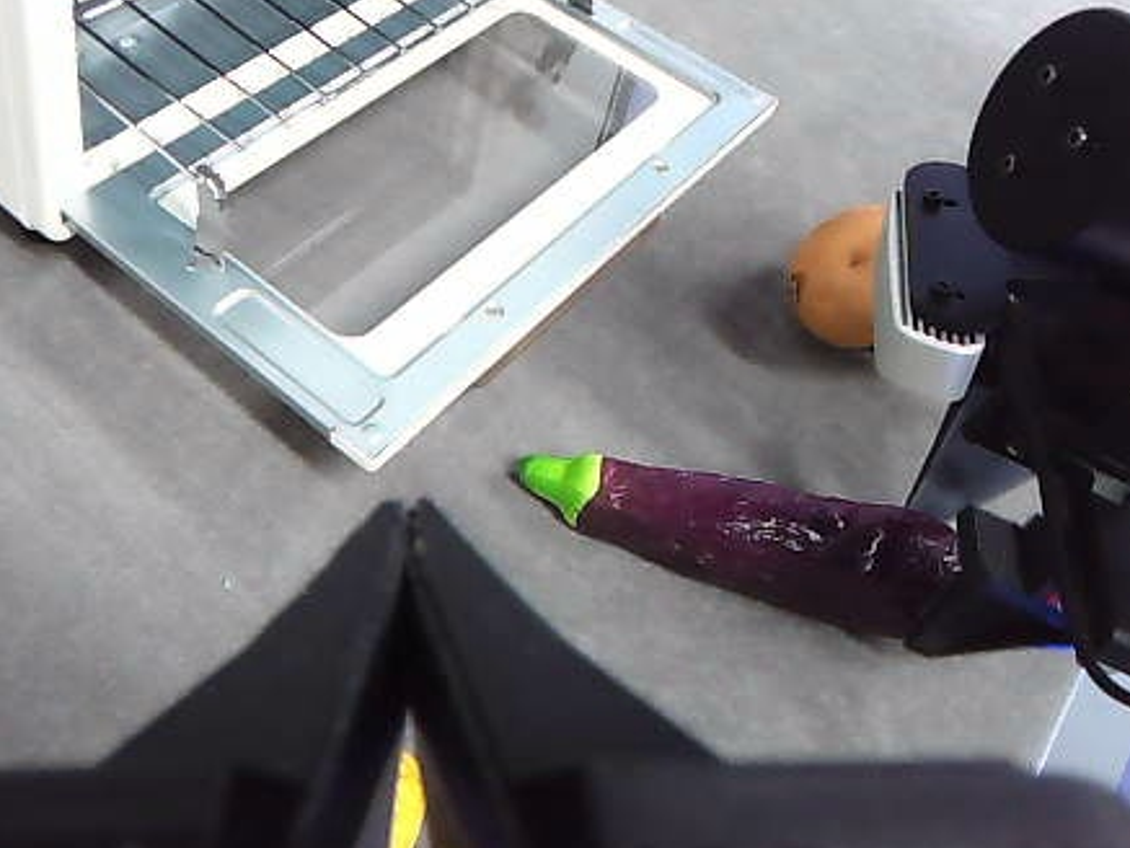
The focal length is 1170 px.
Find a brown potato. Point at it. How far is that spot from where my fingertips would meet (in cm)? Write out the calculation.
Where the fingertips would meet: pixel (414, 586), depth ≈ 12.3 cm
Brown potato: pixel (831, 270), depth ≈ 49.5 cm
Forward = object depth - fingertip depth = 49.5 - 12.3 = 37.2 cm
Right of the fingertips ≈ 17.8 cm
Down from the fingertips ≈ -4.4 cm
Straight-line distance = sqrt(forward^2 + right^2 + down^2) = sqrt(37.2^2 + 17.8^2 + (-4.4)^2) = 41.5 cm
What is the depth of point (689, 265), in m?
0.543
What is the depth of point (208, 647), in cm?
39.1
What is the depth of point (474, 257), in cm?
46.2
